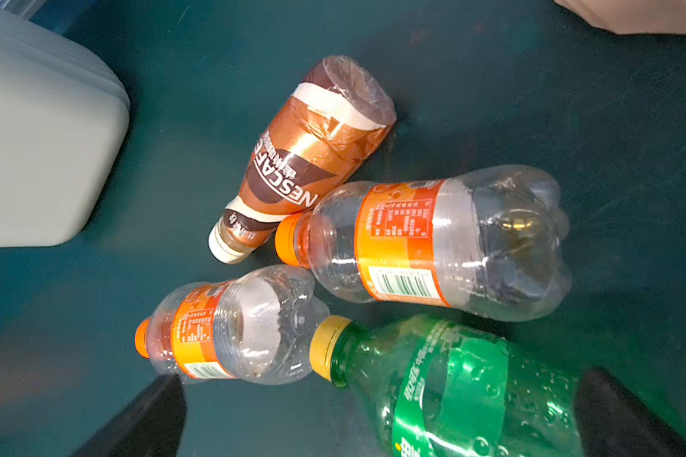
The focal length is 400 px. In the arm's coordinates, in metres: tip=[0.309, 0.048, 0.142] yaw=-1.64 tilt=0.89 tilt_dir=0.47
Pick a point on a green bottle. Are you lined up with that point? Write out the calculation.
Green bottle: at (467, 407)
Where the gripper would land, going straight down: (472, 348)
Error right in the image ~ 0.000 m
Error up in the image ~ -0.018 m
Image right, in the arm's axes = (cos(yaw), sin(yaw)) = (cos(-1.64), sin(-1.64)) = (-0.069, -0.998)
Image up, in the arm's axes = (-sin(yaw), cos(yaw)) = (0.998, -0.069)
Move = error right * image right + error up * image up = 0.000 * (-0.069, -0.998) + (-0.018) * (0.998, -0.069) = (-0.018, 0.001) m
New position = tip + move = (0.309, 0.048) + (-0.018, 0.001) = (0.291, 0.049) m
Length of the move = sqrt((-0.018)**2 + 0.001**2) = 0.018 m
Lined up (within 0.02 m)? 0.018 < 0.02, so yes
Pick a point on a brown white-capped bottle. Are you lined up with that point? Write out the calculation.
Brown white-capped bottle: at (333, 122)
Where the gripper would land, going straight down: (472, 348)
Error right in the image ~ -0.063 m
Error up in the image ~ 0.104 m
Image right, in the arm's axes = (cos(yaw), sin(yaw)) = (cos(-1.64), sin(-1.64)) = (-0.069, -0.998)
Image up, in the arm's axes = (-sin(yaw), cos(yaw)) = (0.998, -0.069)
Move = error right * image right + error up * image up = -0.063 * (-0.069, -0.998) + 0.104 * (0.998, -0.069) = (0.108, 0.056) m
New position = tip + move = (0.309, 0.048) + (0.108, 0.056) = (0.417, 0.104) m
Length of the move = sqrt(0.108**2 + 0.056**2) = 0.122 m
Lined up (within 0.02 m)? 0.122 >= 0.02, so no
